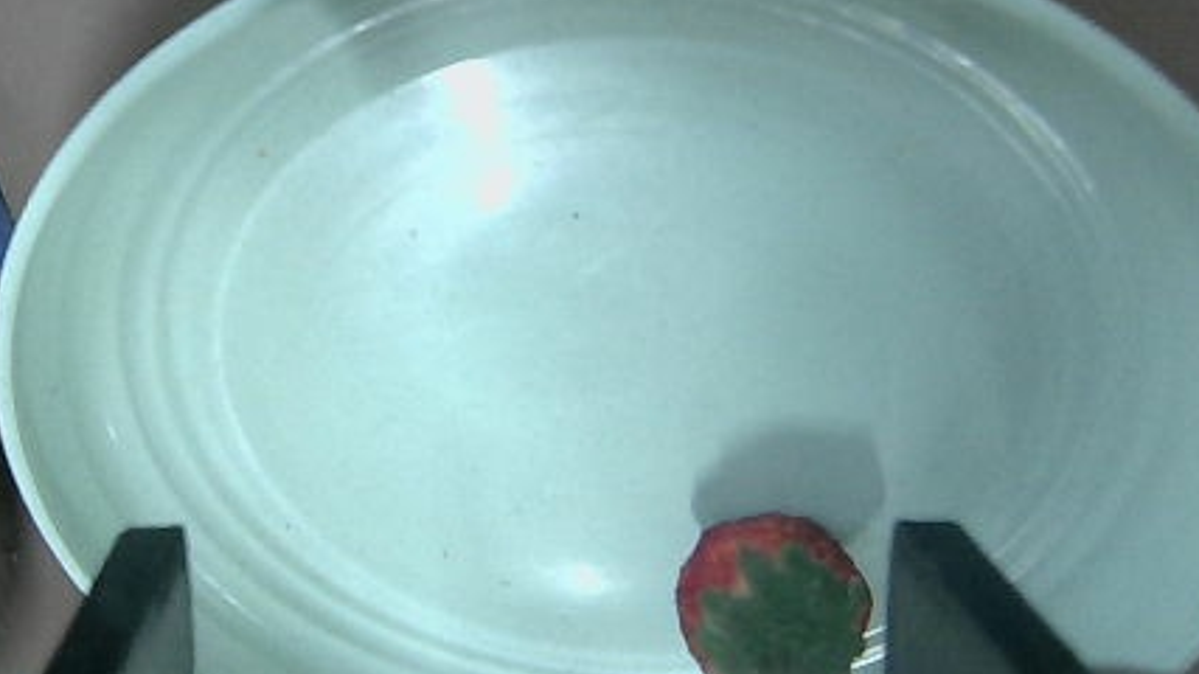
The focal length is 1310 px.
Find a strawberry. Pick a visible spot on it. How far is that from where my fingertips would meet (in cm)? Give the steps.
Where the fingertips would meet: pixel (537, 561), depth ≈ 15.9 cm
Strawberry: pixel (773, 599), depth ≈ 21.2 cm
Ahead = object depth − fingertip depth = 21.2 − 15.9 = 5.3 cm
Right of the fingertips ≈ 4.2 cm
Down from the fingertips ≈ 1.9 cm
Total distance = √(ahead² + right² + down²) = √(5.3² + 4.2² + 1.9²) = 7.0 cm
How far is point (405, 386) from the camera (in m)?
0.221
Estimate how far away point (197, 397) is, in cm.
22.4
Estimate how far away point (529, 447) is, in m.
0.228
